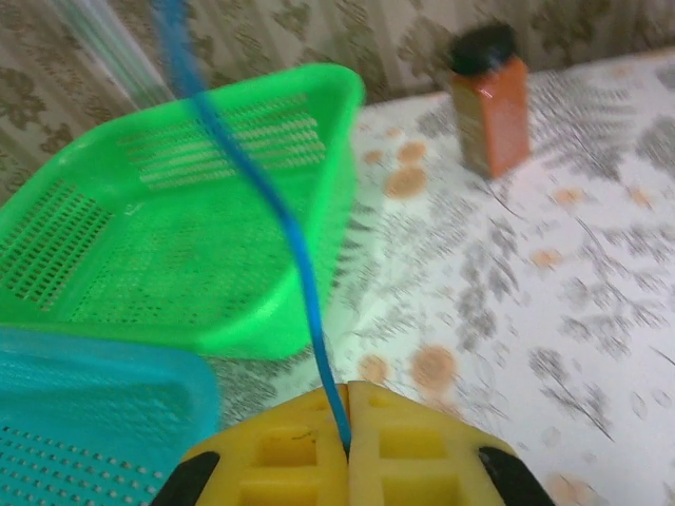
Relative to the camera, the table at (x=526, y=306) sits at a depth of 25.8 centimetres.
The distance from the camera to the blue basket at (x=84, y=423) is 30.7 centimetres.
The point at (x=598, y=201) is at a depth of 28.5 centimetres.
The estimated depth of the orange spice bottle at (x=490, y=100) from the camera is 27.7 centimetres.
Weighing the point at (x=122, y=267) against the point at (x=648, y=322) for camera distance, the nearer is the point at (x=648, y=322).
